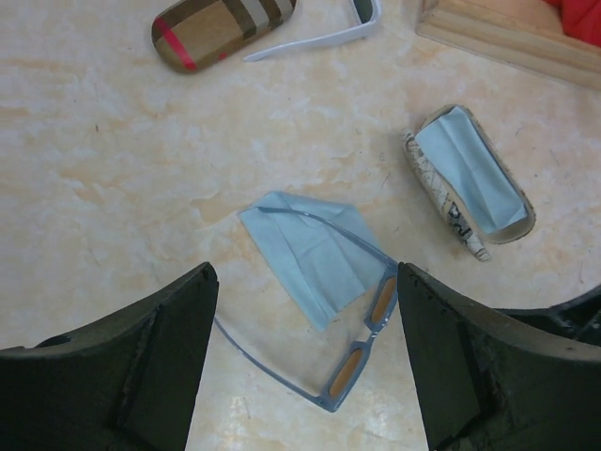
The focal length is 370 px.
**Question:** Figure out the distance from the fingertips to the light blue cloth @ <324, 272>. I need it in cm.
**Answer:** ~21.8 centimetres

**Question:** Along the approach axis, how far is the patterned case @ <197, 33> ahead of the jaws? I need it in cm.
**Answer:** ~28.6 centimetres

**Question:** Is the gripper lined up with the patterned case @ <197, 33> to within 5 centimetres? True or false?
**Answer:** false

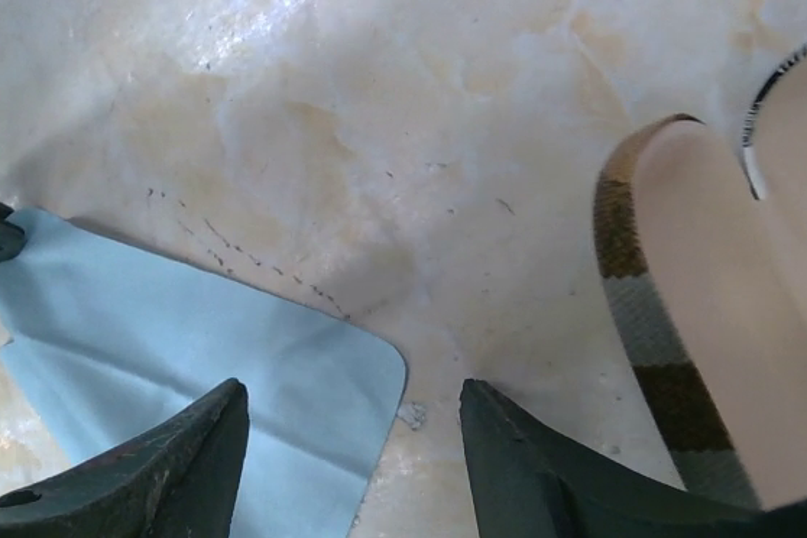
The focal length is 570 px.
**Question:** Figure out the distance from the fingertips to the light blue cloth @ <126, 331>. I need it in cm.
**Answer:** ~7.6 centimetres

